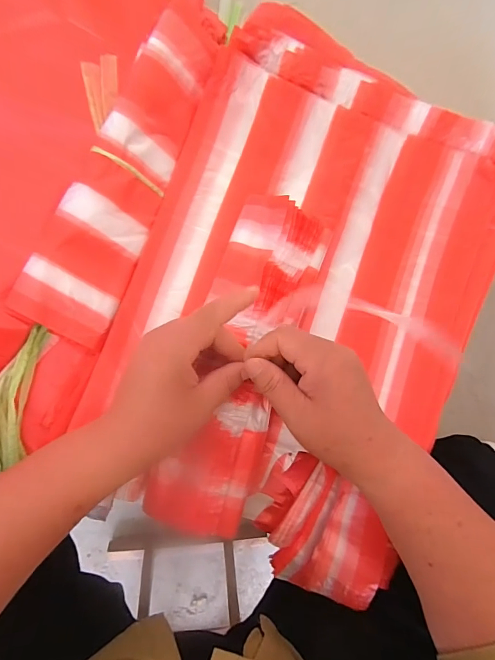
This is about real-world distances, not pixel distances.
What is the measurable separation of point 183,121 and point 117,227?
4.83 inches

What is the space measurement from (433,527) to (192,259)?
0.29 metres

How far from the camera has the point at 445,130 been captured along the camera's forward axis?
381mm

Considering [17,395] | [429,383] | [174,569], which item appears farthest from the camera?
[174,569]

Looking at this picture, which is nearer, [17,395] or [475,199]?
[17,395]

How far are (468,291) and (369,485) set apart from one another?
9.39 inches

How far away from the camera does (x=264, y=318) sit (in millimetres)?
325

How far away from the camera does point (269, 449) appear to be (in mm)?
338

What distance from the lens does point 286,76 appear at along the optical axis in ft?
1.23

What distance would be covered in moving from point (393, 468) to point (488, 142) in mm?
329

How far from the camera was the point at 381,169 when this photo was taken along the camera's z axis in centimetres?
38.7

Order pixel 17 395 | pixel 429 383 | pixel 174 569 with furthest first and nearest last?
1. pixel 174 569
2. pixel 429 383
3. pixel 17 395

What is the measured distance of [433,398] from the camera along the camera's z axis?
0.36m

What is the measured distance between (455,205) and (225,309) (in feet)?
0.91

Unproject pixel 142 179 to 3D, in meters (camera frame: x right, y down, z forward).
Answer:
(-0.097, -0.136, 0.349)

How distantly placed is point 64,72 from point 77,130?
5.5cm

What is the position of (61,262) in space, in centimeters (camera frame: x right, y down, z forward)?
(-16.3, -5.7, 32.7)

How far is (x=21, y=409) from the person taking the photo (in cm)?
32.9

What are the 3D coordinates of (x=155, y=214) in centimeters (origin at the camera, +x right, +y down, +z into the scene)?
(-8.7, -10.7, 35.7)

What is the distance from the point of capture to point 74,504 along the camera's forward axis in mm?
236

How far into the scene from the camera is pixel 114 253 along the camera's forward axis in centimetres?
34.0

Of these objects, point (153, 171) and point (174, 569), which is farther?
point (174, 569)
